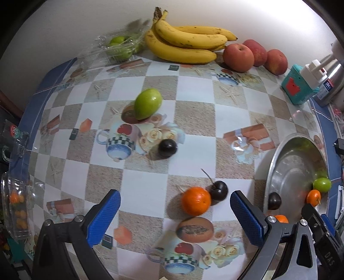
A grasp on the dark plum seen at (167, 147) requires a jaw opening of about 0.027 metres.
Between the dark stemmed fruit seen at (218, 190) and the green fruit seen at (148, 104), the one lying at greater depth is the green fruit.
From where the picture was taken, the dark plum seen at (167, 147) is about 0.171 metres away.
